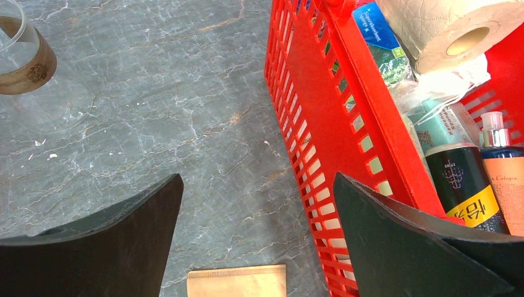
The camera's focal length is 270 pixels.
How far must the end effector move forward until its tips are level with the round wooden collar at (24, 80) in cm? Number only. -> 13.3
Does the basket at (321, 71) appear on the left or right relative to the tool tip? -> right
How far must the jaws travel forward to reach the level of the basket at (321, 71) in cm? Number only. -> 10.3
In this picture, the round wooden collar at (24, 80) is left of the gripper or right? -> left
